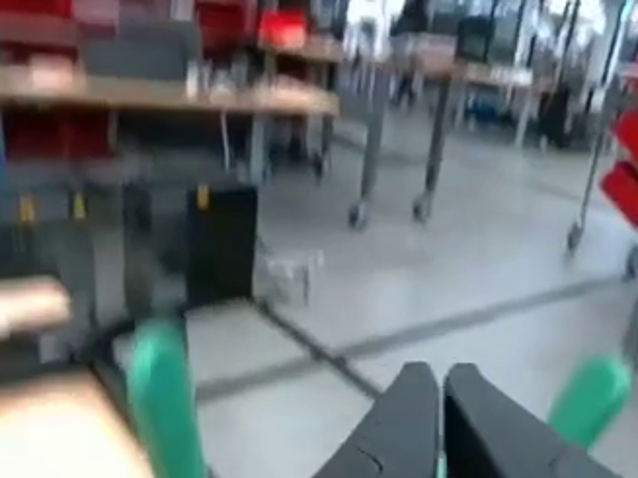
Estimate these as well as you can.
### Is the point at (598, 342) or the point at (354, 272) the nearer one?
point at (598, 342)

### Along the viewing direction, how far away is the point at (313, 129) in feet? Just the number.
15.2

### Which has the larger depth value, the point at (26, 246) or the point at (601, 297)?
point at (601, 297)

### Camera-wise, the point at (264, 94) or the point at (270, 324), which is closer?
point at (270, 324)

